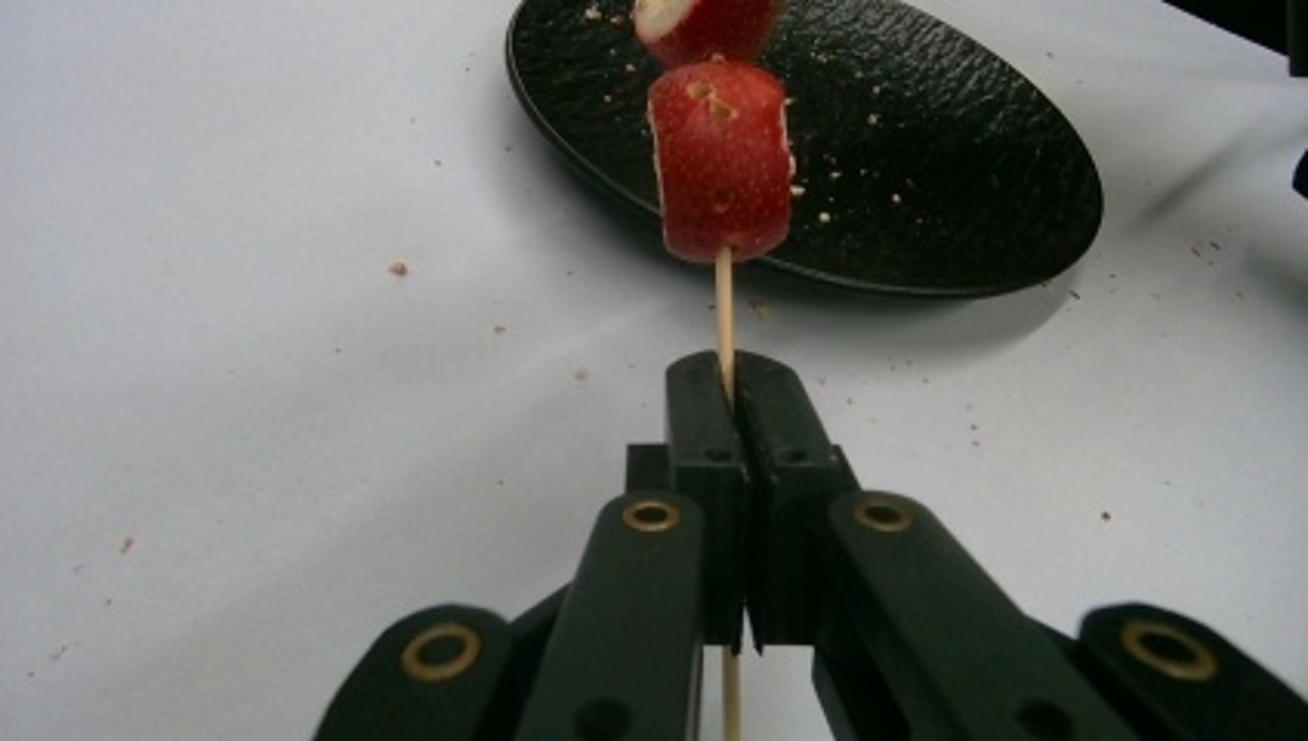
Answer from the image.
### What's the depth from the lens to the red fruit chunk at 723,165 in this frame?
about 0.091 metres

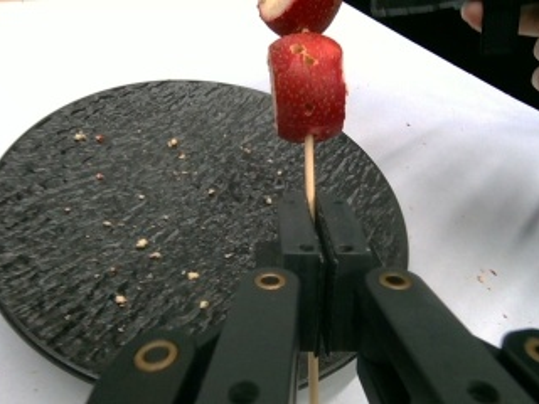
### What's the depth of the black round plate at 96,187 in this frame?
about 0.187 metres

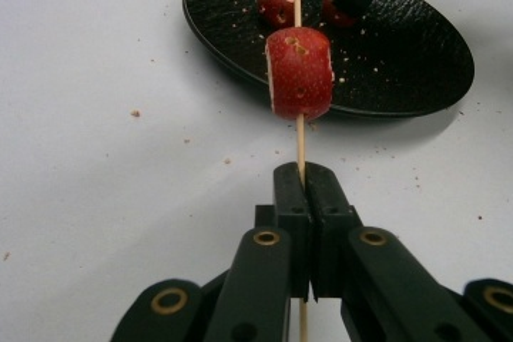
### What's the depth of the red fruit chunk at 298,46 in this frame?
about 0.083 metres

